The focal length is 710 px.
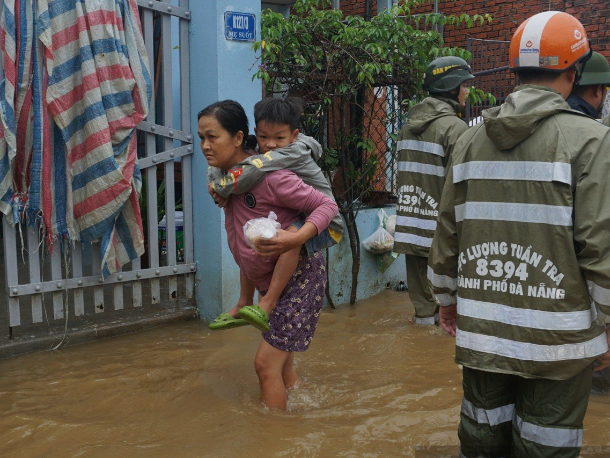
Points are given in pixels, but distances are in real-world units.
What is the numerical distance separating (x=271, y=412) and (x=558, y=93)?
2.04 meters

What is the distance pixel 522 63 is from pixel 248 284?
1725 mm

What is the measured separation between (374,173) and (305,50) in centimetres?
123

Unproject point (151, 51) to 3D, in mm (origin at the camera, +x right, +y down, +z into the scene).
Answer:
(-1036, -1194, 4691)

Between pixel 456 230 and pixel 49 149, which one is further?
pixel 49 149

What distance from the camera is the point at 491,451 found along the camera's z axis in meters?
2.74

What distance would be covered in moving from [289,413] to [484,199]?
1.63 metres

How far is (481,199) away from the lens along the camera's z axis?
8.43 ft

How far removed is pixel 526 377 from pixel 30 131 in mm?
3140

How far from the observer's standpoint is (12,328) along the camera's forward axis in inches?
172

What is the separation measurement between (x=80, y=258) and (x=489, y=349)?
115 inches

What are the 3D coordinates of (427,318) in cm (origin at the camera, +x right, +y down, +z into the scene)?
(92, 67, 536)

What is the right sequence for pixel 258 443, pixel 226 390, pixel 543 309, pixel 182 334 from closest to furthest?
pixel 543 309 → pixel 258 443 → pixel 226 390 → pixel 182 334

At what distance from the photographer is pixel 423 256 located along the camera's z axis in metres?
5.09

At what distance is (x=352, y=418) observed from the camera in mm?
3582

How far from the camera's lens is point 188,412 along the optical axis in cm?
361

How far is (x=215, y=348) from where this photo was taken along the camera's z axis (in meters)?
4.64

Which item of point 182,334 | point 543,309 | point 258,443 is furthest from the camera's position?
point 182,334

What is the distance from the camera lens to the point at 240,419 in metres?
3.50

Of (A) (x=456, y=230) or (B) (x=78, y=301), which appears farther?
(B) (x=78, y=301)

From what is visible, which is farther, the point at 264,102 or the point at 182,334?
the point at 182,334

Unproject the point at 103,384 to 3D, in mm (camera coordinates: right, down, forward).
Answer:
(-1122, 863, 3923)

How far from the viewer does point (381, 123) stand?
6.24 metres
